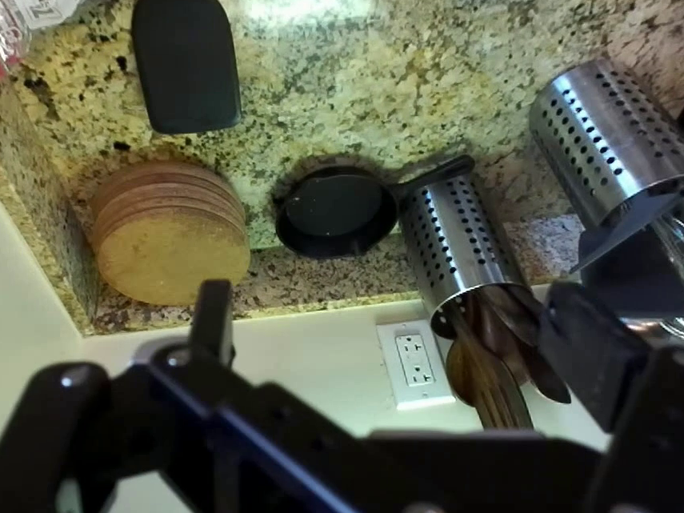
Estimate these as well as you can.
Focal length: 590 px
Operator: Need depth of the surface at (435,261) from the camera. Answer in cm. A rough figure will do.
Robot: 70 cm.
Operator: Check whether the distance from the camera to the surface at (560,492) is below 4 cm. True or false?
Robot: False
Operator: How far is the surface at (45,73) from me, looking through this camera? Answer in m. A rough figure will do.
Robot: I'd estimate 0.54 m.
